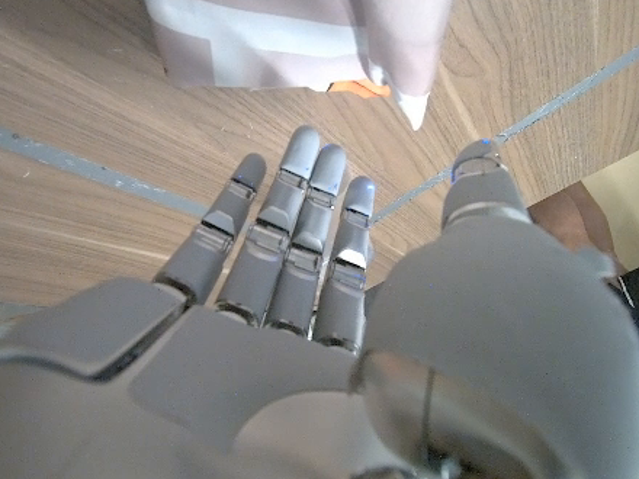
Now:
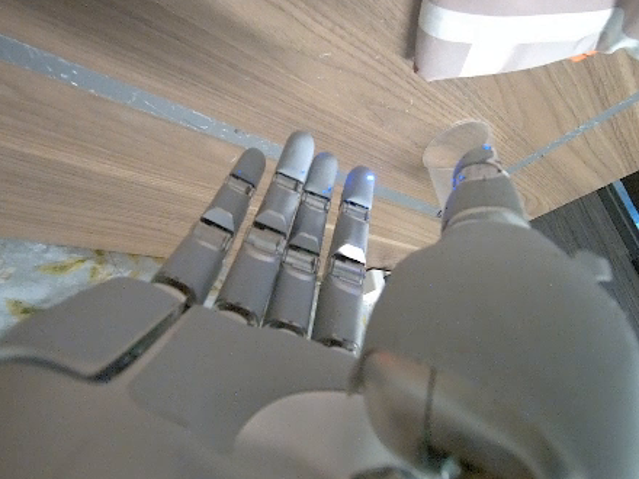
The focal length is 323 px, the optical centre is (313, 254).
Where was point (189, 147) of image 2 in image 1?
out of view
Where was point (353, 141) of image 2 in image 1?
[193, 166]
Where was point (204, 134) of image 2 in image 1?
out of view
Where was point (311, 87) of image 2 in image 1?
[111, 92]
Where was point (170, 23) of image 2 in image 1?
out of view
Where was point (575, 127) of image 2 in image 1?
[435, 173]
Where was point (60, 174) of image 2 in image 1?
out of view
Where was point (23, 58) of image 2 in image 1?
out of view
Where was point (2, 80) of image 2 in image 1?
out of view
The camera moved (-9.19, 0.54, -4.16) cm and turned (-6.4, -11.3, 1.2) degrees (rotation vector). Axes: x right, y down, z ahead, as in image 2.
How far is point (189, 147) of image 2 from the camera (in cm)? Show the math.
Same point in image 1: out of view, so can't triangulate
Estimated depth: about 30.2 cm
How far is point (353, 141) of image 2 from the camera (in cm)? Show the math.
Same point in image 1: (193, 166)
Lens distortion: small, but non-square pixels can throw off triangulation
Estimated depth: about 33.3 cm
